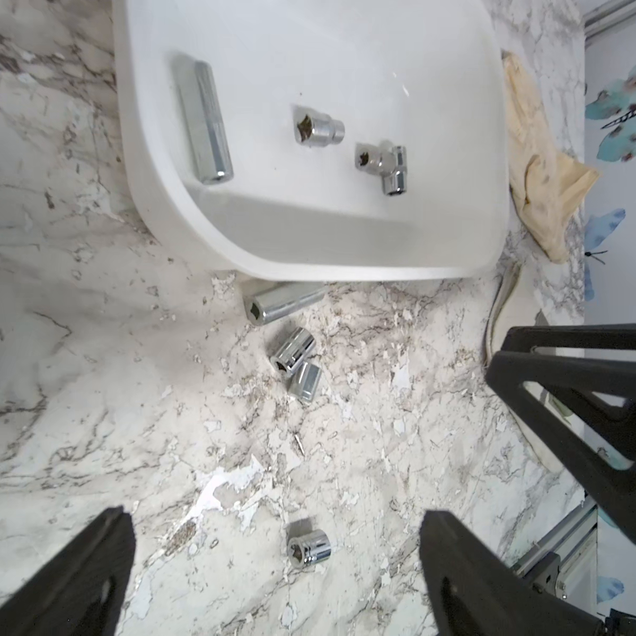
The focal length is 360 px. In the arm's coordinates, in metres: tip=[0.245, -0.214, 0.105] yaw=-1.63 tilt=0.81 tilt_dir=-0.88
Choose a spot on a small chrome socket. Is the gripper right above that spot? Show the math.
Small chrome socket: pixel (296, 350)
Spot straight below the gripper: (154, 446)
Offset right in the image ≈ 0.075 m
Offset up in the image ≈ 0.041 m
Image right, in the arm's axes = (cos(yaw), sin(yaw)) = (cos(-1.63), sin(-1.63)) = (-0.059, -0.998)
Image up, in the arm's axes = (-sin(yaw), cos(yaw)) = (0.998, -0.059)
Move = offset right * image right + offset up * image up = 0.075 * (-0.059, -0.998) + 0.041 * (0.998, -0.059) = (0.036, -0.077) m
Target = tip + move = (0.245, -0.214) + (0.036, -0.077) = (0.281, -0.291) m
Length of the move = sqrt(0.036^2 + (-0.077)^2) = 0.085 m
Lined up (within 0.02 m)? 0.085 >= 0.02, so no
